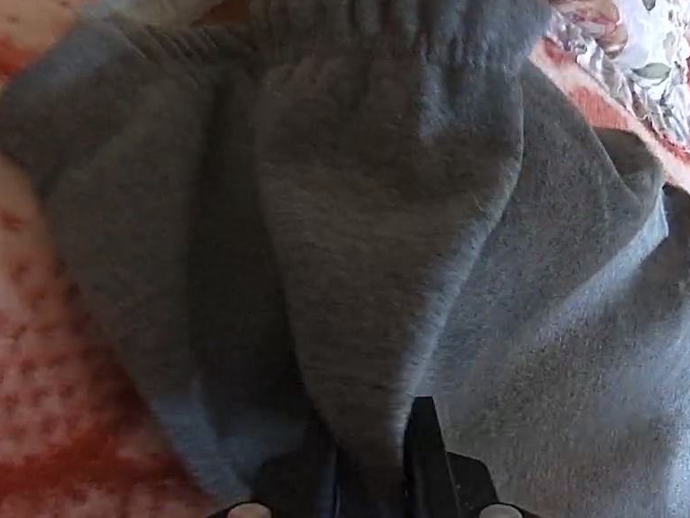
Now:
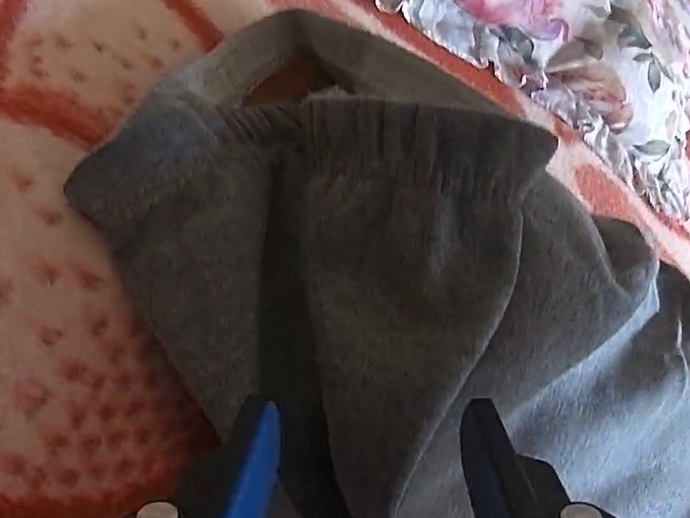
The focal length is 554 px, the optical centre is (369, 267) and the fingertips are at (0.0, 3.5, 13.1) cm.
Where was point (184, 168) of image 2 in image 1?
[105, 89]
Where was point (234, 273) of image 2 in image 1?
[155, 195]
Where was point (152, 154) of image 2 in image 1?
[70, 77]
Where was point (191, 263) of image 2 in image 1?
[106, 188]
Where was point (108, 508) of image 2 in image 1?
[31, 473]
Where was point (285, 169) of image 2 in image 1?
[231, 89]
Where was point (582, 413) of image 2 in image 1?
[589, 346]
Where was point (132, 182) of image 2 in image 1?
[49, 109]
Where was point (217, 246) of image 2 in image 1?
[137, 167]
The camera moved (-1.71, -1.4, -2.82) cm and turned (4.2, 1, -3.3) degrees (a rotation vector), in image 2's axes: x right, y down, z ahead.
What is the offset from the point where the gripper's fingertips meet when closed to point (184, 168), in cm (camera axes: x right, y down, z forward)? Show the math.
Match in image 1: (105, 89)
Lens distortion: too large to triangulate
Estimated depth ≈ 17.9 cm
Right of the camera ≈ -6.3 cm
Down from the camera ≈ -3.3 cm
From the fingertips = (right, down, depth) − fingertips = (-6.3, -3.3, 17.9) − (0.0, 3.5, 13.1) = (-6.3, -6.8, 4.8) cm
Would the fingertips close on that exact spot? no
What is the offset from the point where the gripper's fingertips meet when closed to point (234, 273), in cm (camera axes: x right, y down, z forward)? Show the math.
Match in image 1: (155, 195)
Lens distortion: too large to triangulate
Estimated depth ≈ 17.2 cm
Right of the camera = (x − centre x) × depth ÷ focal length = (234 − 369) × 17.2 ÷ 554 = -4.2 cm
Down from the camera = (y − centre y) × depth ÷ focal length = (273 − 267) × 17.2 ÷ 554 = 0.2 cm
From the fingertips = (right, down, depth) − fingertips = (-4.2, 0.2, 17.2) − (0.0, 3.5, 13.1) = (-4.2, -3.3, 4.1) cm
Would the fingertips close on that exact spot? no
